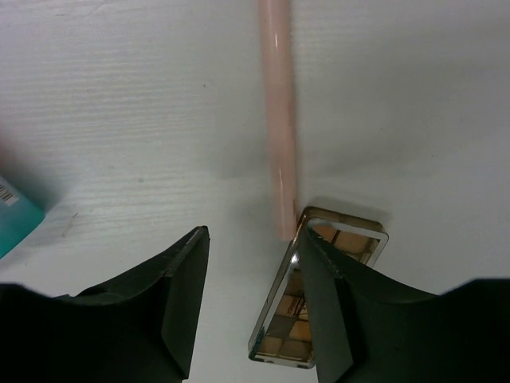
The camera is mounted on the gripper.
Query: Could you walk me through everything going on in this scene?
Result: Two dark gripper fingers reach in from the bottom over a pale surface. Beyond them are a long pink stick and a slim case with brown squares, which looks like a makeup palette. Part of a teal object shows at the left edge.
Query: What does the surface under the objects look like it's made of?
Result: It looks like pale painted or laminated wood with a faint grain.
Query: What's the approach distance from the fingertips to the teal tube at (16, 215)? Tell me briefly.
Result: Approx. 0.6 cm.
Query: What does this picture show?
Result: It shows a dark two-fingered gripper above a pale surface holding a pink stick, a case with brown squares and part of a teal object.
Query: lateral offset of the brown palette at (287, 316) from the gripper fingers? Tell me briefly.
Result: 2.4 cm right, roughly.
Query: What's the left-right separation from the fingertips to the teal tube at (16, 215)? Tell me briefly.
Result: Approximately 11.4 cm left.
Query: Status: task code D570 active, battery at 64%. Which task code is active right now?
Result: The active task code is D570.
